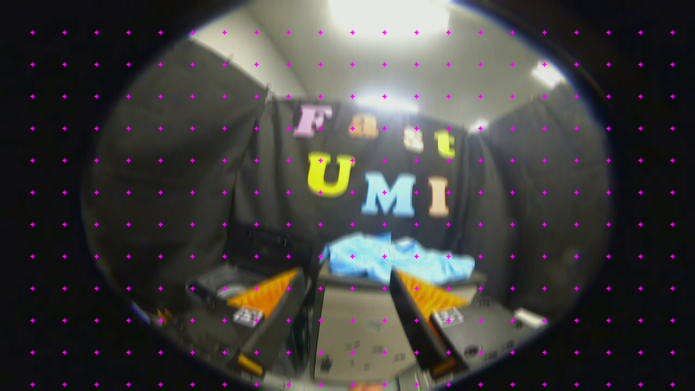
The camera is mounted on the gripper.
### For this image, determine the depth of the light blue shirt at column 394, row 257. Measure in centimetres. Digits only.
44

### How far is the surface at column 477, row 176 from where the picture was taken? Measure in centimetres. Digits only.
111

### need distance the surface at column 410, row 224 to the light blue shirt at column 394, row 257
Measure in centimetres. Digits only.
77

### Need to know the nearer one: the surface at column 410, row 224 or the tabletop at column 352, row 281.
tabletop at column 352, row 281

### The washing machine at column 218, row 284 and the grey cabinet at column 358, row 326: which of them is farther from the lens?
washing machine

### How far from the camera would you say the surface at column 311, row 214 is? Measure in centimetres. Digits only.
115

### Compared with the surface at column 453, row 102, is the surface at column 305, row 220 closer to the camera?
yes

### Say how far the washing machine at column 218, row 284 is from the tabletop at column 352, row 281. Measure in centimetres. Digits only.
59

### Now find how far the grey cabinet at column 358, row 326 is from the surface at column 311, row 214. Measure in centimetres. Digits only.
91

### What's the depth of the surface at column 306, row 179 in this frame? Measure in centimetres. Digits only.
118

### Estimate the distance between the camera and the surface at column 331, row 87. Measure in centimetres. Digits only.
252

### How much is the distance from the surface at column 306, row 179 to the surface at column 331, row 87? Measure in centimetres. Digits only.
254

